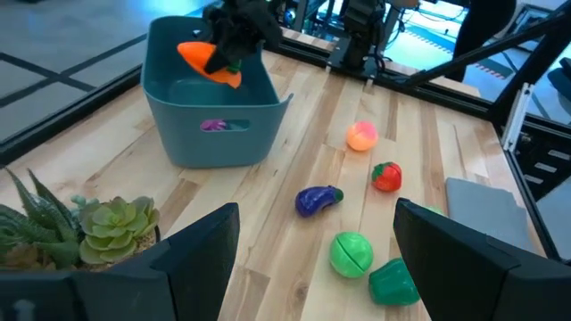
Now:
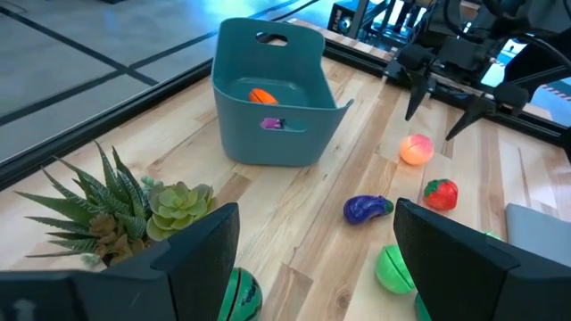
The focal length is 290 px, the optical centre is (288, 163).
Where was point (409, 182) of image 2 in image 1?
[358, 168]
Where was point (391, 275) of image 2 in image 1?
[343, 260]
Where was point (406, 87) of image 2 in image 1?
[349, 76]
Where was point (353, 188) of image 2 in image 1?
[304, 181]
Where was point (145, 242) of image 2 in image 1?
[81, 267]
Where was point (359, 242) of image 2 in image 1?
[312, 233]
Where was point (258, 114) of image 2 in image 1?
[199, 117]
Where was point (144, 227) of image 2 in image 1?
[76, 252]
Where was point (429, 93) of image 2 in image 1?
[371, 79]
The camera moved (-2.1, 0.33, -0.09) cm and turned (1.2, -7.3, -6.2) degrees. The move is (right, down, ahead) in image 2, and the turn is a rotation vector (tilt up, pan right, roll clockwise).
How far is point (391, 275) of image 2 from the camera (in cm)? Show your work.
Same point in image 1: (343, 260)
Lens distortion: small
Corrected for the turn = (343, 260) rotated by (-1.2, 7.3, 6.2) degrees = (371, 278)
Shift in x = 371 - 391 = -20 px
Pixels from centre = 371 - 288 = 83 px
Depth = (focal length · move right - pixels from centre · move ahead) / shift = (290 · (-2.1) - 83 · (-0.09)) / (-20) = (-609 - (-7.47)) / (-20) = -601.53 / (-20) = 30.1 cm
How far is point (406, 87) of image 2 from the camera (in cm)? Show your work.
Same point in image 1: (349, 76)
Lens distortion: small
Corrected for the turn = (349, 76) rotated by (-1.2, 7.3, 6.2) degrees = (397, 89)
Shift in x = 397 - 406 = -9 px, too small to triangulate
Depth ≈ 70.9 cm
